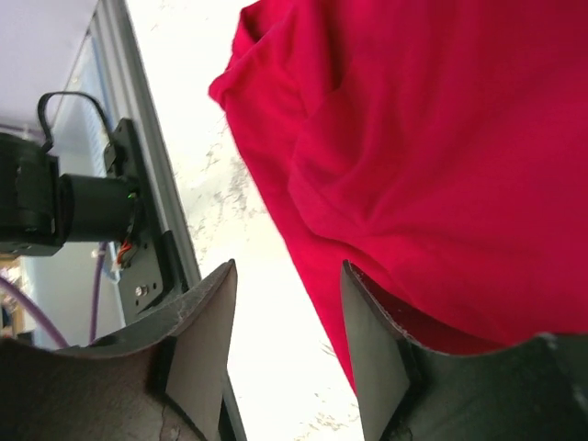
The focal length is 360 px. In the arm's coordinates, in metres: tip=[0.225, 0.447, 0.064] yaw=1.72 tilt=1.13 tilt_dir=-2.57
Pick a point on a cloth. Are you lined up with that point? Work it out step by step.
Cloth: at (411, 132)
Where the gripper would land if it went straight down: (354, 268)
Gap right in the image ~ 0.036 m
Gap up in the image ~ 0.062 m
Image right, in the arm's axes = (cos(yaw), sin(yaw)) = (cos(1.72), sin(1.72)) = (-0.149, 0.989)
Image up, in the arm's axes = (-sin(yaw), cos(yaw)) = (-0.989, -0.149)
Move = gap right * image right + gap up * image up = 0.036 * (-0.149, 0.989) + 0.062 * (-0.989, -0.149) = (-0.067, 0.026) m
New position = tip + move = (0.225, 0.447) + (-0.067, 0.026) = (0.158, 0.473) m
Length of the move = sqrt((-0.067)**2 + 0.026**2) = 0.072 m
Lined up (within 0.02 m)? 0.072 >= 0.02, so no
